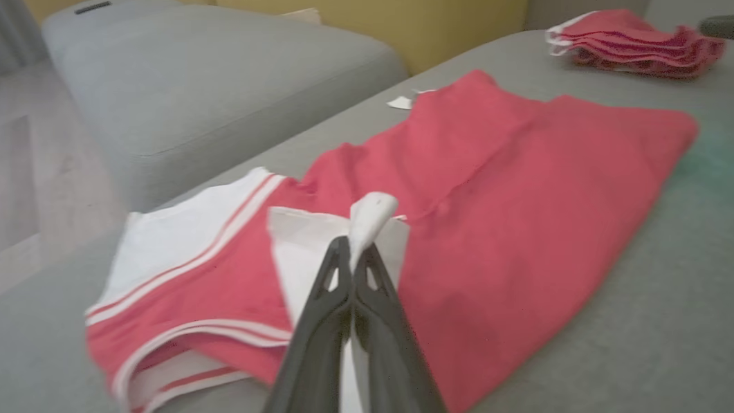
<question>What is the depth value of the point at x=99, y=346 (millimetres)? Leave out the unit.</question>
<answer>177</answer>
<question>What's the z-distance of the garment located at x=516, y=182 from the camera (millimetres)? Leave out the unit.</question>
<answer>238</answer>
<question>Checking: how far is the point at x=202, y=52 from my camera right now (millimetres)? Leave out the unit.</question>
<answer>657</answer>
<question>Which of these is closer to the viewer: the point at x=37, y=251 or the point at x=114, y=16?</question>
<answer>point at x=37, y=251</answer>
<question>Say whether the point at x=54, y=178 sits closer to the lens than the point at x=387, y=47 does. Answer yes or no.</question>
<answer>No</answer>
